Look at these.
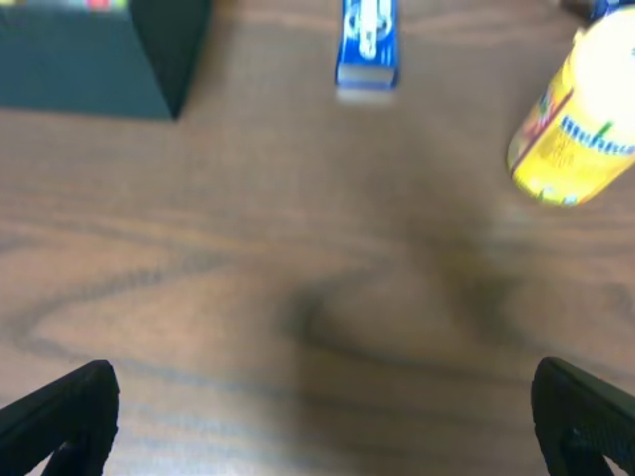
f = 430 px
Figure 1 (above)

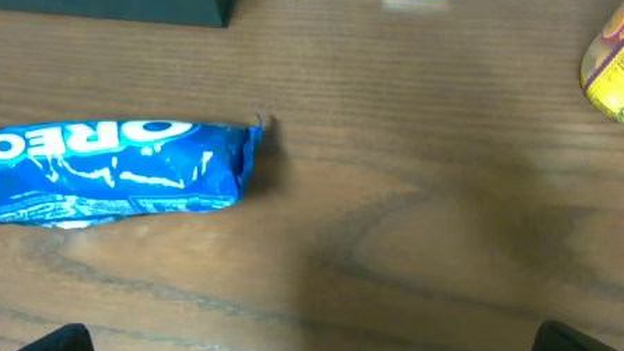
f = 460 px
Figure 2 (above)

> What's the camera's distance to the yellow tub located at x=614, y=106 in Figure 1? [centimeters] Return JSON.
{"estimate_cm": 18.0}
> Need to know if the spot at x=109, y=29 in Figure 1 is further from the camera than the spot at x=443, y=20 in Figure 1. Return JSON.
{"estimate": false}
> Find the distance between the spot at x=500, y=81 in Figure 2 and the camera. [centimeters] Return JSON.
{"estimate_cm": 24.4}
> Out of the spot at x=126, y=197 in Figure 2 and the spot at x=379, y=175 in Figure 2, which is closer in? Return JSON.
{"estimate": "spot at x=126, y=197 in Figure 2"}
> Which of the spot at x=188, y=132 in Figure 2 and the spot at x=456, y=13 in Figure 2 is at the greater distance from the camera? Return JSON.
{"estimate": "spot at x=456, y=13 in Figure 2"}
